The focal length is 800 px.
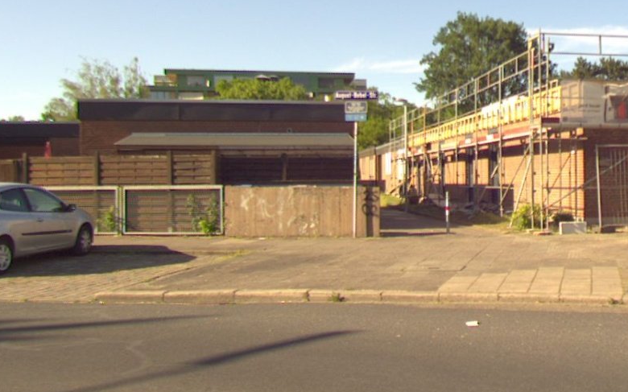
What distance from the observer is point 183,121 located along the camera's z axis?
24019 mm

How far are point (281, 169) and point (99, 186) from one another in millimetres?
4303

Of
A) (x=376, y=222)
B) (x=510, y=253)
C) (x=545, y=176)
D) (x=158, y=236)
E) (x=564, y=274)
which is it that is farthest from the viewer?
(x=545, y=176)

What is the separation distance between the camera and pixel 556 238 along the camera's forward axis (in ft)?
51.5

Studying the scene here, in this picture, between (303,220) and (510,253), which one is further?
(303,220)

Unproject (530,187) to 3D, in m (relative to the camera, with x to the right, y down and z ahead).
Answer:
(5.30, -0.18, 19.23)

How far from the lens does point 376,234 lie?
59.6ft

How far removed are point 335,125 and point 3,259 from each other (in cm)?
1132

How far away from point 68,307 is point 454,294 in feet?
15.4

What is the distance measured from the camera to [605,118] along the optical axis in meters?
17.5

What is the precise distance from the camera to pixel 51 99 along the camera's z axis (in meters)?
85.2

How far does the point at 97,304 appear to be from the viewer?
1091cm

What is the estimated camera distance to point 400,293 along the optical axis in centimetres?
1035

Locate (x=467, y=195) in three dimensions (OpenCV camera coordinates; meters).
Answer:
(6.06, -0.02, 31.29)

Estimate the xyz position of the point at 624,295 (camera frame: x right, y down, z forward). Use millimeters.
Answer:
(3699, 1169, 9170)

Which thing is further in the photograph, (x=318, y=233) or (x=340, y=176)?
(x=340, y=176)

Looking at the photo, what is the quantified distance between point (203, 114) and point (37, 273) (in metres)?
10.0

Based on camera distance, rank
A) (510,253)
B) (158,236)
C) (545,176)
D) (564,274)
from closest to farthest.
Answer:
(564,274) → (510,253) → (158,236) → (545,176)

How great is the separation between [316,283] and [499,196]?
16068 mm

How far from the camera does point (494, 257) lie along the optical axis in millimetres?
13095

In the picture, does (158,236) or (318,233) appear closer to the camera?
(318,233)

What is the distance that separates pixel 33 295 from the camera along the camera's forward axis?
1221 centimetres

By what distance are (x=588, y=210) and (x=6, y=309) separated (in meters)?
12.9
